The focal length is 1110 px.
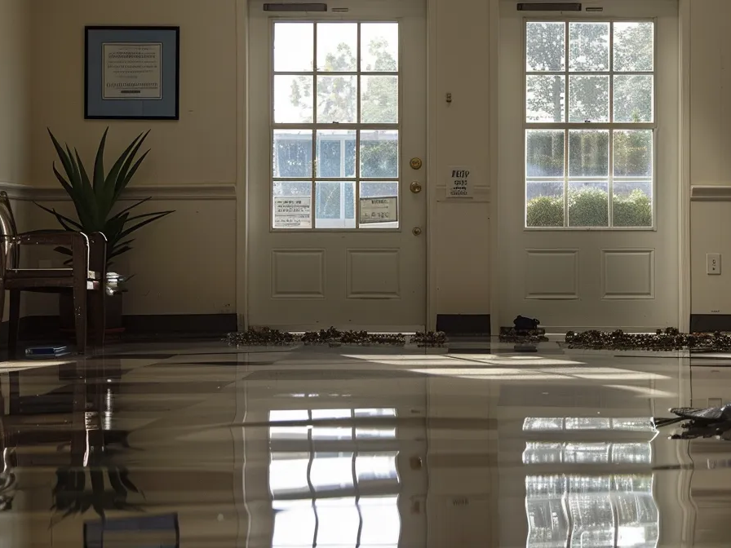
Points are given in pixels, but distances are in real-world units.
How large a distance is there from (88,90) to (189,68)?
1.98ft

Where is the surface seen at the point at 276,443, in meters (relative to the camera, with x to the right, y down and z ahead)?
(-0.22, 0.42, 2.78)

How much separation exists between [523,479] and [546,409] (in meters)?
1.09

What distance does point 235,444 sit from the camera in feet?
9.12

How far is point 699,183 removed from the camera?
647cm

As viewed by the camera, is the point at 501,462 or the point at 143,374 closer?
the point at 501,462

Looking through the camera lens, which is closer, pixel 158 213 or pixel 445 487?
pixel 445 487

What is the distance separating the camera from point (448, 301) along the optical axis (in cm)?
659

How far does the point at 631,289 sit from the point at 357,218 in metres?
1.71

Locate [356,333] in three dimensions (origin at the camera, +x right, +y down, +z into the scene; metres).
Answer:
(-0.04, 0.32, 6.03)

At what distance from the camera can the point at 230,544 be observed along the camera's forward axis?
179 centimetres

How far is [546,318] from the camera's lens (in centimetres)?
668

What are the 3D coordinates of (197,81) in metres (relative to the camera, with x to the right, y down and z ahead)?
(-0.99, -1.14, 6.65)

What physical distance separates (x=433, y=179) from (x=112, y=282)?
1.91 metres

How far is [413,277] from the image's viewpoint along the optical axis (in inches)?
264

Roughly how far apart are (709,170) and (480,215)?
1390mm

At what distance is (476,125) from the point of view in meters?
6.53

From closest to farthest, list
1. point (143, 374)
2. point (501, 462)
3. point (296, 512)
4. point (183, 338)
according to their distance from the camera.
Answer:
1. point (296, 512)
2. point (501, 462)
3. point (143, 374)
4. point (183, 338)

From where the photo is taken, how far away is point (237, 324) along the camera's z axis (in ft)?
21.9

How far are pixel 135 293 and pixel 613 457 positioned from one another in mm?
4613

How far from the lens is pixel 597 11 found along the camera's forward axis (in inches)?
260

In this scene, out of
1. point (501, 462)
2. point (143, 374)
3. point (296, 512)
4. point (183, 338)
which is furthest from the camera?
point (183, 338)
